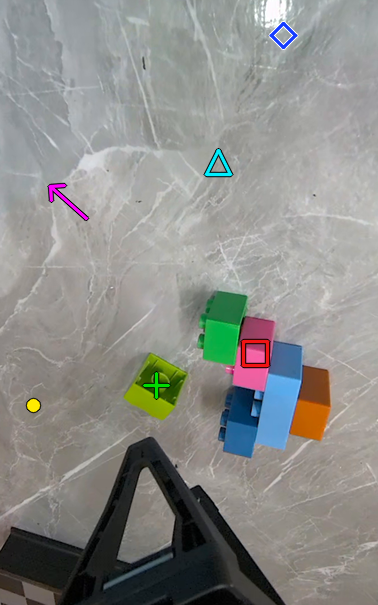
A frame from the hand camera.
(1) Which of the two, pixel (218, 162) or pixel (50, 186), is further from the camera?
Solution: pixel (50, 186)
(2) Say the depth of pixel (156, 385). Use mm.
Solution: 291
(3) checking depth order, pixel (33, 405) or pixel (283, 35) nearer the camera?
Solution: pixel (283, 35)
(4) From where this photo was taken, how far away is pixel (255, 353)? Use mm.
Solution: 240
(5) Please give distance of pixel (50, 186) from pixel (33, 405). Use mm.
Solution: 217
